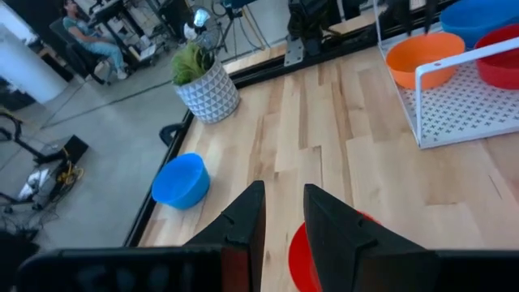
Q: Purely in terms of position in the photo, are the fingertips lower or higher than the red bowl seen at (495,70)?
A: lower
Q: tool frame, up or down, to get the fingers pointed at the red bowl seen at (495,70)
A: up
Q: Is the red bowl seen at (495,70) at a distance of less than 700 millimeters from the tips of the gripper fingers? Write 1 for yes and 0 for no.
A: 1
